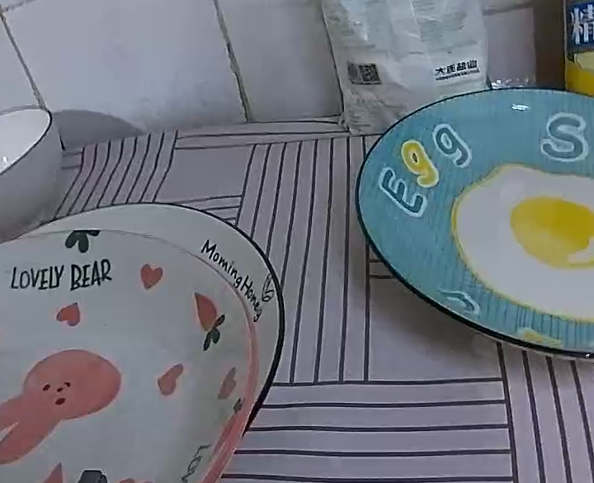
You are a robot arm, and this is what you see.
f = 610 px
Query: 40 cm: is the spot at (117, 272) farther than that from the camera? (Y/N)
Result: N
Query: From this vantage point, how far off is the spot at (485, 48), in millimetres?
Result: Approximately 345 mm.
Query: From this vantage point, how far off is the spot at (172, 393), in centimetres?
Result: Approximately 17.3 cm.
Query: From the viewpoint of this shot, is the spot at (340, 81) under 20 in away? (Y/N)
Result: Y
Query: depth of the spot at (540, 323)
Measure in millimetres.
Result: Looks like 238 mm.
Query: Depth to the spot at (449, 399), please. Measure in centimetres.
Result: Roughly 22.5 cm.
